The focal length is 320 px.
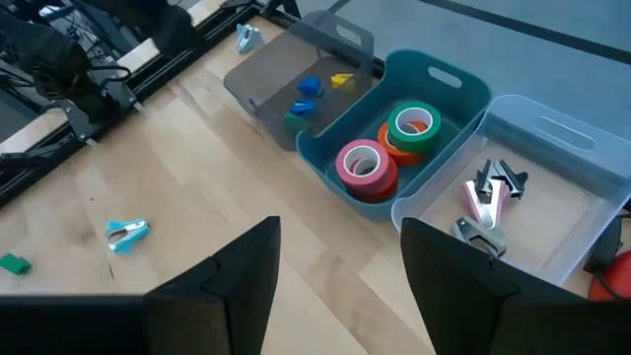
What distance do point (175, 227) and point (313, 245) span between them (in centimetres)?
20.5

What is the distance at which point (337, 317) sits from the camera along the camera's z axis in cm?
34.2

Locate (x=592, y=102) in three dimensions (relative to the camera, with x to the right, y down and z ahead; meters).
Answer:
(1.082, -0.289, 1.233)

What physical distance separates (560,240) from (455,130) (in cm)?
16.8

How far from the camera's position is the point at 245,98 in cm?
49.6

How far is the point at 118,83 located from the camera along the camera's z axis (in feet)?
2.052

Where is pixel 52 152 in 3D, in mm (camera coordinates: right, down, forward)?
(-475, -44, 577)

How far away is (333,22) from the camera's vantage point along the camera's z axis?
0.481 metres

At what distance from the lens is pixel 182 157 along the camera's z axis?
1.705ft

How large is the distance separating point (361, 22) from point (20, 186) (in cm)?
181.1

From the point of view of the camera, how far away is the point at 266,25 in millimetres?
650

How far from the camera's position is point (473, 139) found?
369mm

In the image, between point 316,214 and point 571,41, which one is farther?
point 571,41

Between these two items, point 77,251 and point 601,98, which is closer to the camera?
point 77,251

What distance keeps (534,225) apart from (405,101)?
225 mm

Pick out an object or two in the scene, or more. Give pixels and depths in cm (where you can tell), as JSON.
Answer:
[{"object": "teal bin", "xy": [463, 84], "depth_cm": 37.4}, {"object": "clear plastic bin", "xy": [582, 197]}]

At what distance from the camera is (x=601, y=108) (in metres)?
1.209

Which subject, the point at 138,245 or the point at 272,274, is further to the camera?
the point at 138,245
